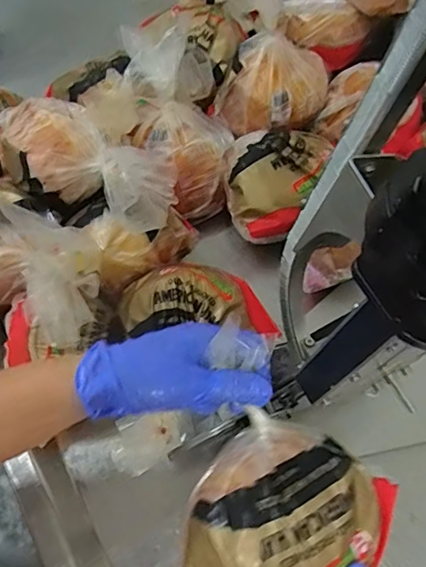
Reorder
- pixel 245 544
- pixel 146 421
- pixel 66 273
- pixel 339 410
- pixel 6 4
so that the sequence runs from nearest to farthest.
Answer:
1. pixel 245 544
2. pixel 66 273
3. pixel 146 421
4. pixel 339 410
5. pixel 6 4

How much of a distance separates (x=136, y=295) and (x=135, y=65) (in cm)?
24.1

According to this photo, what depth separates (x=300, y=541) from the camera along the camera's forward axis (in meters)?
0.325

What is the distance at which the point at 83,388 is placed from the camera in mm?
336

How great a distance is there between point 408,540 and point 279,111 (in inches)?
18.71

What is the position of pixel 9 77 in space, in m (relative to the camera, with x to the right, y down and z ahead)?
(-0.303, -0.307, 0.782)

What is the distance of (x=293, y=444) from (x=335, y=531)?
5.9 centimetres

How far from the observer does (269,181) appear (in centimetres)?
57.8

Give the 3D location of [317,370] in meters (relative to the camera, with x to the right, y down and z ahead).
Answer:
(0.068, 0.057, 0.351)

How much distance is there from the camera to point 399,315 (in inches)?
9.98

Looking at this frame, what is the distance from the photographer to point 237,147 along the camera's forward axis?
59.8 centimetres

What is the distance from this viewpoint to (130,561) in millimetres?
497

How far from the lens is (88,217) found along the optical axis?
51.5 cm

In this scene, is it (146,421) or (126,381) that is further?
(146,421)

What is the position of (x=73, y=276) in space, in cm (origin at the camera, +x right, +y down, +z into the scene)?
(-11.8, -0.6, 44.6)

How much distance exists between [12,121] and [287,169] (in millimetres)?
290

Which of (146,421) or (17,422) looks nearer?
(17,422)

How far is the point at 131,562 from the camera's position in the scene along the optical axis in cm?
49.7

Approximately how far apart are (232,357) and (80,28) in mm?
630

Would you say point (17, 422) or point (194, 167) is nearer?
point (17, 422)

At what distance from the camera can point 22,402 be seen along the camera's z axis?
1.123 feet

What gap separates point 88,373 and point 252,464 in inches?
4.86

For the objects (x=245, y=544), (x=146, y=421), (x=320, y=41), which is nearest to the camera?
(x=245, y=544)
